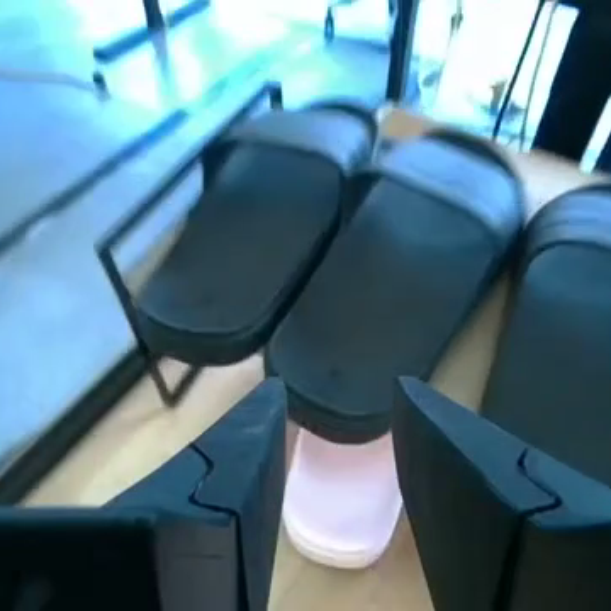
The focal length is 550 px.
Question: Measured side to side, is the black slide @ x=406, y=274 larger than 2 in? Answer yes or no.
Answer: yes

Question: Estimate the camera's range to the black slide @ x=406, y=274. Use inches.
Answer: 11.7 in

